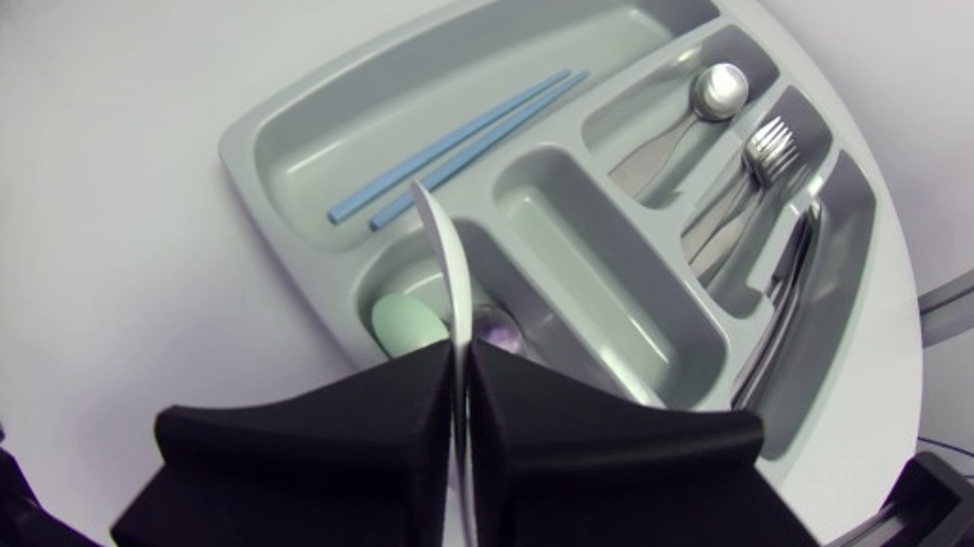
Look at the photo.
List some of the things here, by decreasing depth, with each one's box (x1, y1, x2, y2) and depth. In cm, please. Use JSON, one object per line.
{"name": "metal spoon", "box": [609, 62, 748, 197], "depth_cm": 27.0}
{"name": "blue chopstick", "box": [370, 71, 589, 231], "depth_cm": 20.4}
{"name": "blue chopstick", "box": [327, 70, 570, 224], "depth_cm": 19.1}
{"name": "metal spoon", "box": [472, 305, 526, 357], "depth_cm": 16.8}

